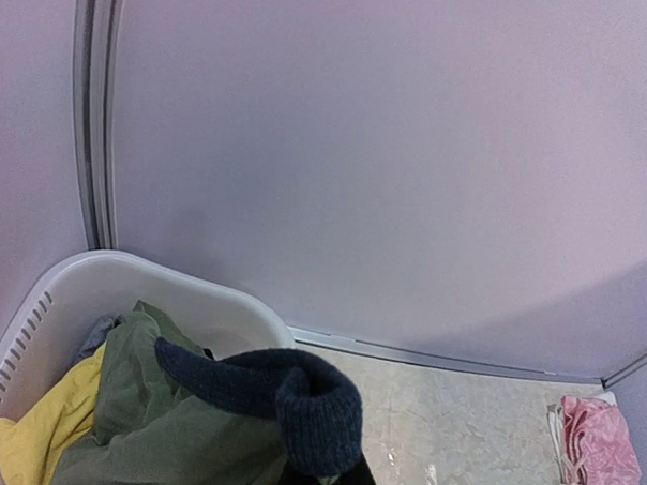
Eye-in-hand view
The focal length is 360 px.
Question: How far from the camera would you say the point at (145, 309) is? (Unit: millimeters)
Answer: around 367 mm

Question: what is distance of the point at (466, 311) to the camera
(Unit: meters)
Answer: around 0.518 m

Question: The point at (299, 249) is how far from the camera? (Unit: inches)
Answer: around 17.3 in

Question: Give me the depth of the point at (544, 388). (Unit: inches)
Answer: around 25.6 in

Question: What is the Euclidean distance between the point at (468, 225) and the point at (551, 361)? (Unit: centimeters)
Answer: around 48.8 cm

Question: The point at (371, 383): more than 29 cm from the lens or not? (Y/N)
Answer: Y

